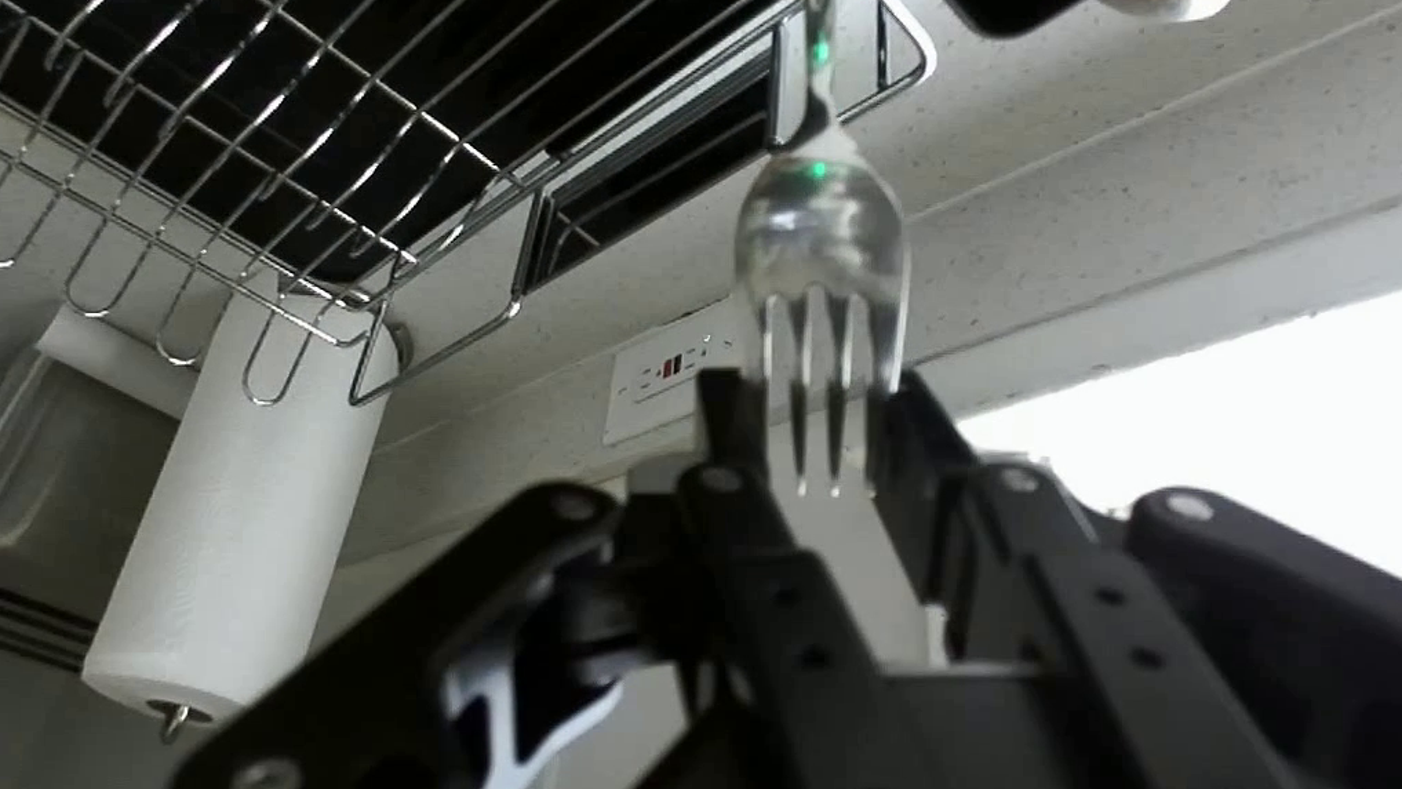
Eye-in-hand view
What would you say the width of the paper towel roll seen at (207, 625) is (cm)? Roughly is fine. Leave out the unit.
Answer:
12
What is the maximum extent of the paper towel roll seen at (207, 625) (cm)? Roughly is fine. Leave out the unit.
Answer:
23
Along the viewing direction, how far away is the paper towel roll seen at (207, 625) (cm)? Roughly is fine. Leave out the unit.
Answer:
60
